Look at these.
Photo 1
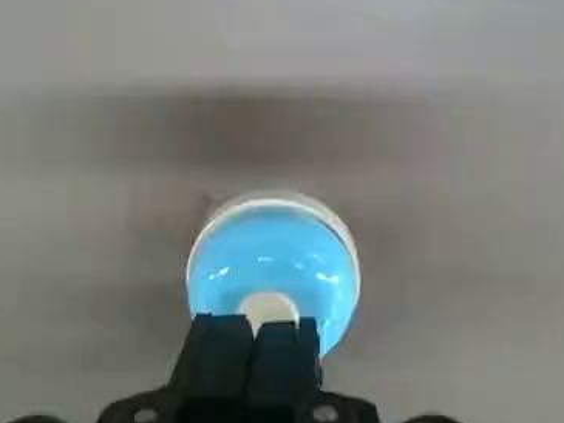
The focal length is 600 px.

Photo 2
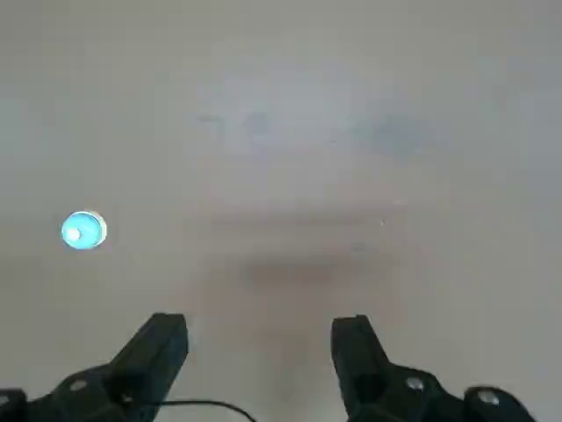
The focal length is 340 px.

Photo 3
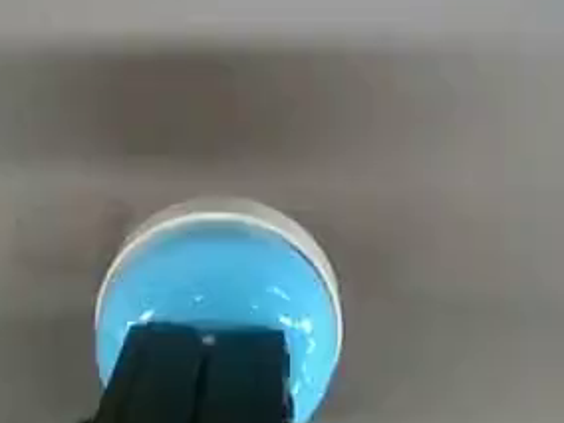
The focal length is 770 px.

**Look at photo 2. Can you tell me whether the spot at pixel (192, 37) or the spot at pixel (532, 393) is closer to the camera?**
When the spot at pixel (192, 37) and the spot at pixel (532, 393) are compared by distance to the camera, the closer is the spot at pixel (192, 37).

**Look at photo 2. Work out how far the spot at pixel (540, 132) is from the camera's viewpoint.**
The spot at pixel (540, 132) has a depth from the camera of 54.1 cm.

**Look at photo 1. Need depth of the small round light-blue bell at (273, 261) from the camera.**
The camera sees the small round light-blue bell at (273, 261) at a depth of 19.8 cm.

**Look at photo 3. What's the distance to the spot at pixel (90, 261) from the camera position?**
From the lens, the spot at pixel (90, 261) is about 20.3 cm away.

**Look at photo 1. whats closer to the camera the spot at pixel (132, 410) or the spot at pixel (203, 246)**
In the depth comparison of the spot at pixel (132, 410) and the spot at pixel (203, 246), the closer one is the spot at pixel (132, 410).

